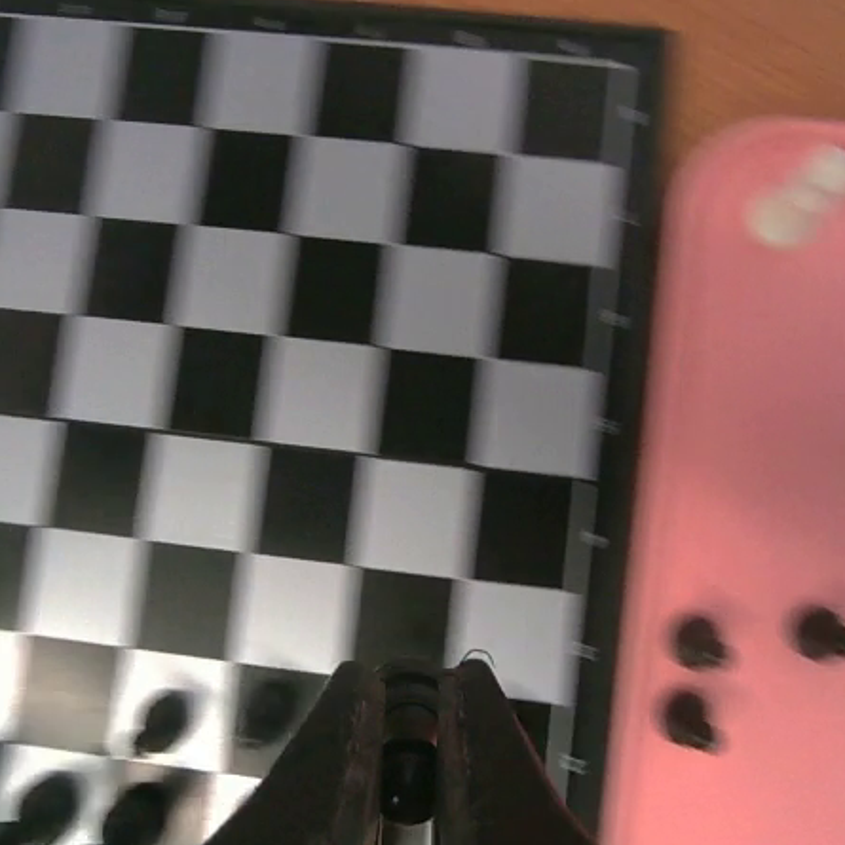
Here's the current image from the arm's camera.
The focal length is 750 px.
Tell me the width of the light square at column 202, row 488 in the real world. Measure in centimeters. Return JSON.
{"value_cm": 3.5}
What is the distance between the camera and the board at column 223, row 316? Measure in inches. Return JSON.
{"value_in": 8.8}
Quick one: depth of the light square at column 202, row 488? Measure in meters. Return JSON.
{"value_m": 0.219}
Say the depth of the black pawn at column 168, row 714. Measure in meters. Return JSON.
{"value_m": 0.213}
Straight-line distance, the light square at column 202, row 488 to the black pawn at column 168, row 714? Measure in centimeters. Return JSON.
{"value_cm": 6.6}
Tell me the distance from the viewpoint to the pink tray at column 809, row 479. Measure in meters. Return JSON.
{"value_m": 0.225}
